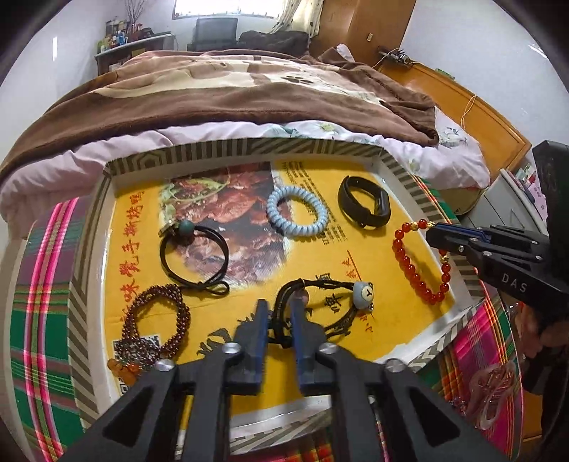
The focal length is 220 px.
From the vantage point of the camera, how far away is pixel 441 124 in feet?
2.511

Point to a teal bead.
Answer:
(186,228)

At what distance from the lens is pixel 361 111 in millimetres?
617

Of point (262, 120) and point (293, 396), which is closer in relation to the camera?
point (293, 396)

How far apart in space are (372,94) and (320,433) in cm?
133.3

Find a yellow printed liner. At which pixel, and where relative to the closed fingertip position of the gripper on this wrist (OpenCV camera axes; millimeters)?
[248, 149], offset (-34, -136, 74)

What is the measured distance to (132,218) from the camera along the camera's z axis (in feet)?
0.519

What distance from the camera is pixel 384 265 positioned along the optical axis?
179 millimetres

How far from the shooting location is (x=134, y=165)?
165mm

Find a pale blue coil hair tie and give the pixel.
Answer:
[297,211]

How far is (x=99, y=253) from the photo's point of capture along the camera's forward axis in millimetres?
127

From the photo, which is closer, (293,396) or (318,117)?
(293,396)

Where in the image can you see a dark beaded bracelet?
[153,330]

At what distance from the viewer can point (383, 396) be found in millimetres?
58

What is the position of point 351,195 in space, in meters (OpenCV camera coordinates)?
(0.065, -0.050, 0.195)

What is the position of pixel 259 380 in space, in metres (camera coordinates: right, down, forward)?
(-0.008, 0.047, 0.068)

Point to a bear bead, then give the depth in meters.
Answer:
(362, 293), 0.143 meters

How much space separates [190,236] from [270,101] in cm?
49.9

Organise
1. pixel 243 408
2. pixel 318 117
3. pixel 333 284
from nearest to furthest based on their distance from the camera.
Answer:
pixel 243 408 < pixel 333 284 < pixel 318 117

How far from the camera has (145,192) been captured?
0.176 m

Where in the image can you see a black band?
(364,206)

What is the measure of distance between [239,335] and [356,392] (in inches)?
2.17
